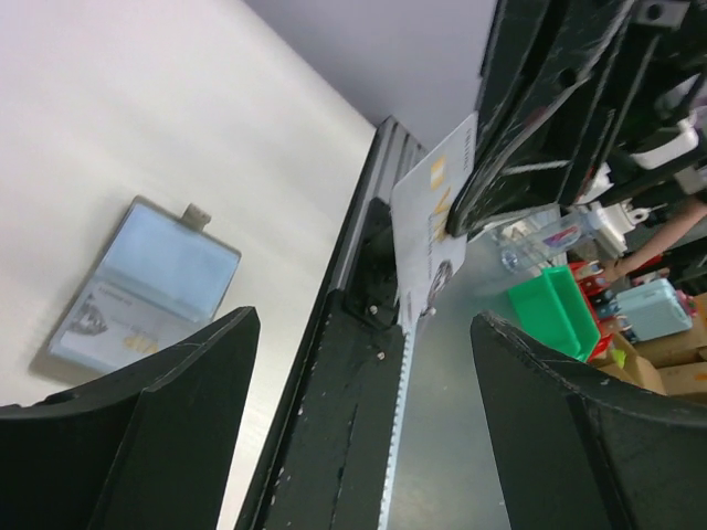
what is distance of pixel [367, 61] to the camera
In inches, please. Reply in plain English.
Pixel [367, 61] sits about 27in away.
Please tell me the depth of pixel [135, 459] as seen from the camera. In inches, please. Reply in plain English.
Pixel [135, 459] sits about 3in away.
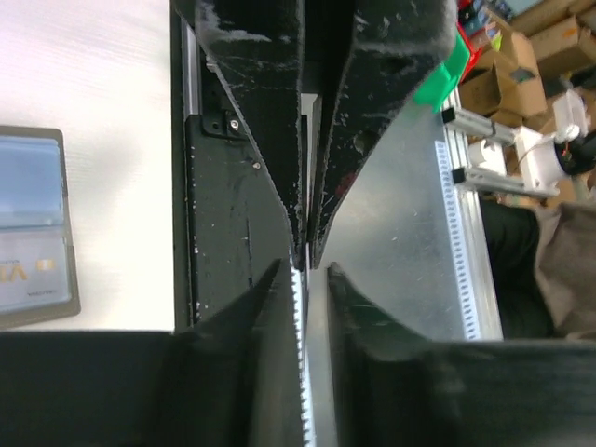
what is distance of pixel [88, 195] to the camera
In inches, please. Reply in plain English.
Pixel [88, 195] sits about 13in away.
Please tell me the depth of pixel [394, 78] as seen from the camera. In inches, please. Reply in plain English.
Pixel [394, 78] sits about 3in away.
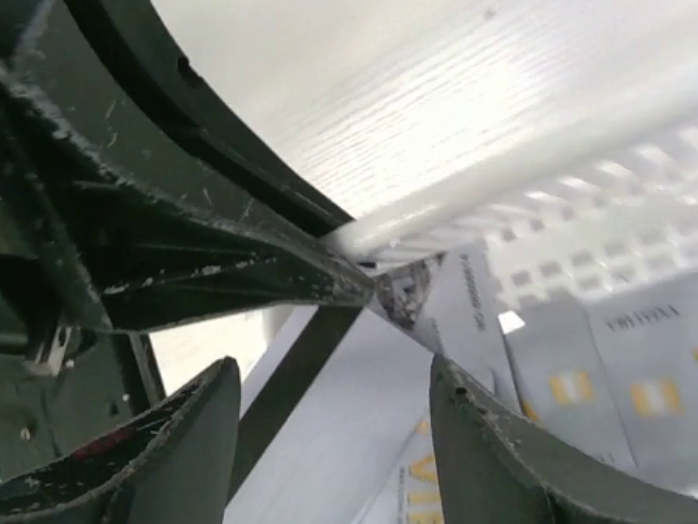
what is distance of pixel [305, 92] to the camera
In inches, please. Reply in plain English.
Pixel [305, 92] sits about 11in away.
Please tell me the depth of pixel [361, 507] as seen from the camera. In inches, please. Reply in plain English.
Pixel [361, 507] sits about 7in away.
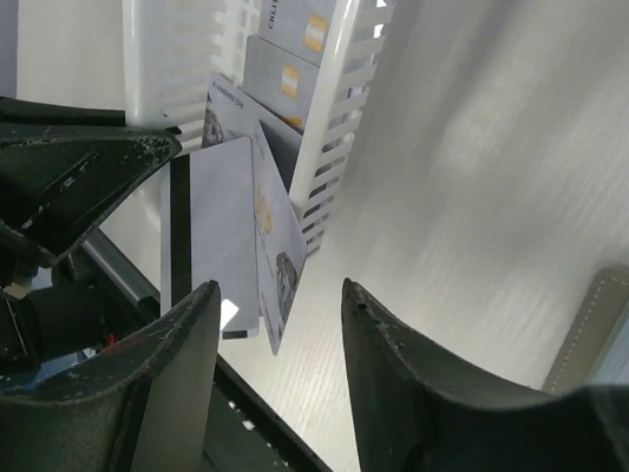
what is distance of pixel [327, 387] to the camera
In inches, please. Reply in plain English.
Pixel [327, 387] sits about 10in away.
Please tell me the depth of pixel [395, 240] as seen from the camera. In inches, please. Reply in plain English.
Pixel [395, 240] sits about 8in away.
